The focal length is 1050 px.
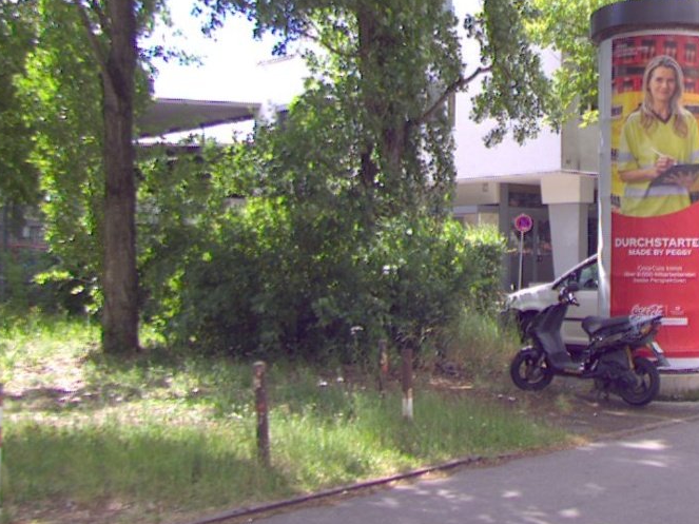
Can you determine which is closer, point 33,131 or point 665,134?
point 665,134

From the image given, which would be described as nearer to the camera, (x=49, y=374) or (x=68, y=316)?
(x=49, y=374)

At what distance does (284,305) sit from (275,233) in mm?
904

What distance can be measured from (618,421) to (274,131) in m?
6.06

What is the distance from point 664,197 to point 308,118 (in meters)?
4.51

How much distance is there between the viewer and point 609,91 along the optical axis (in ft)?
36.8

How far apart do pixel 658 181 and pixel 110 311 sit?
7121 millimetres

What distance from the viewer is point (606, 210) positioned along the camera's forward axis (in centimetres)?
1126

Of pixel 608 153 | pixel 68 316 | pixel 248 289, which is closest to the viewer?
pixel 608 153

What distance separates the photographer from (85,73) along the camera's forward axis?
47.5 ft

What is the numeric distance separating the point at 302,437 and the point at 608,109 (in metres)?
6.07

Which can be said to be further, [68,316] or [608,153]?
[68,316]

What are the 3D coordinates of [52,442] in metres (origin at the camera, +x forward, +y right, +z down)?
(7.03, -1.87, 1.11)

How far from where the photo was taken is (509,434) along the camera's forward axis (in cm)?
783

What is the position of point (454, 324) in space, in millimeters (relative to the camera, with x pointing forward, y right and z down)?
(13238, 1355, 759)

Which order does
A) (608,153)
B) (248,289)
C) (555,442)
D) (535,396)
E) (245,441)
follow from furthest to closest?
(248,289) → (608,153) → (535,396) → (555,442) → (245,441)

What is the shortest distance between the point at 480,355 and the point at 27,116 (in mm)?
6112

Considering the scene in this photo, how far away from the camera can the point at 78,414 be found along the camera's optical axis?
320 inches

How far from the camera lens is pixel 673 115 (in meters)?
10.7

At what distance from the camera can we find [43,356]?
12.7 m

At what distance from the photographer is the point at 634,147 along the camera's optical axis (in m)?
10.9

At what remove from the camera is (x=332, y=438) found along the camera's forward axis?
7.06 m

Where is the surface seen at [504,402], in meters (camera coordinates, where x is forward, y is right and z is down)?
(8.65, 1.31, 1.13)
